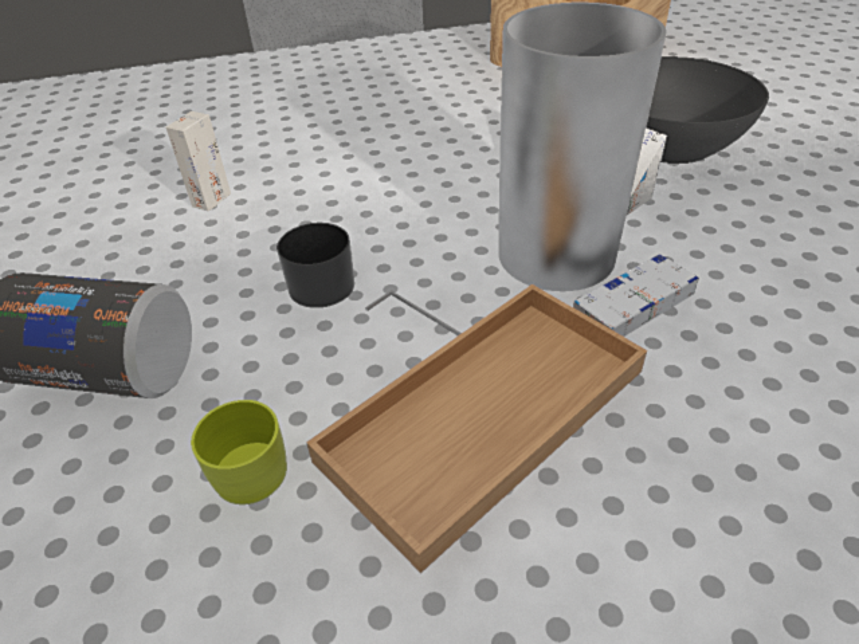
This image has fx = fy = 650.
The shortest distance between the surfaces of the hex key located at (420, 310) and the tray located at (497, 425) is 0.4 in.
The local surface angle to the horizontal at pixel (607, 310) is 0 degrees.
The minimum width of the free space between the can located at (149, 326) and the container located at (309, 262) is 2.9 in.
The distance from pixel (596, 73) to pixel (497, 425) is 8.6 in.
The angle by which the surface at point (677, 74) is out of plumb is 20 degrees.
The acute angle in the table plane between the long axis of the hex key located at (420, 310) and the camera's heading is 45 degrees.
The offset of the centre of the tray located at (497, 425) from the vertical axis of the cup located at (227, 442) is 5.8 in.
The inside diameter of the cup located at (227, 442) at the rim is 1.8 in.
